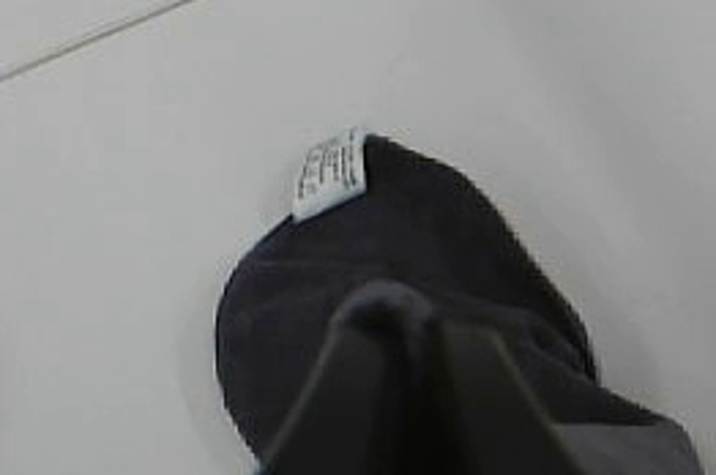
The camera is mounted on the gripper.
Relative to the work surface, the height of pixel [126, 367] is 0.000 m.
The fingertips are 0.285 m off the work surface.
